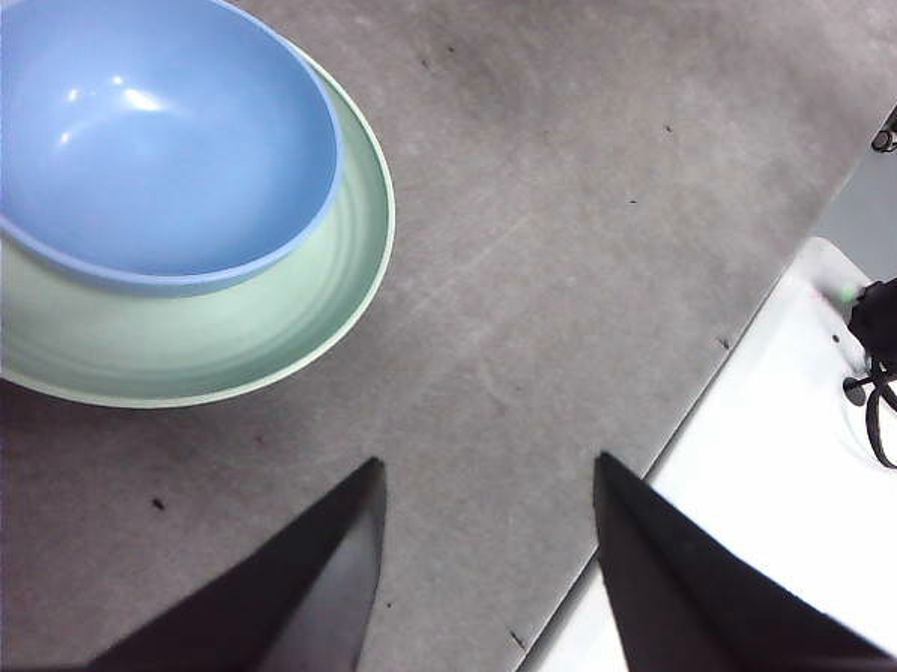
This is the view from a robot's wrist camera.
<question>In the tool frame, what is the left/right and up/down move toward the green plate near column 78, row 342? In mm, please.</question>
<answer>156 millimeters left, 30 millimeters down.</answer>
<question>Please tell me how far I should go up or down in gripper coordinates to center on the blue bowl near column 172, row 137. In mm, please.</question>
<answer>37 millimeters up.</answer>
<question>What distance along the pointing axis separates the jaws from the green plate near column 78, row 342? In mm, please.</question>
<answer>132 millimeters.</answer>
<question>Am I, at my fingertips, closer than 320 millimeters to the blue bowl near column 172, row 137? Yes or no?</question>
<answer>Yes.</answer>
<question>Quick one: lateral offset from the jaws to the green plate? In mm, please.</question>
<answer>156 millimeters left.</answer>
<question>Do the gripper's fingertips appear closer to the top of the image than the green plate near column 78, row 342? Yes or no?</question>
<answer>No.</answer>
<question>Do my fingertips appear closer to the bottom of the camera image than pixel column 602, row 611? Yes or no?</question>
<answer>No.</answer>
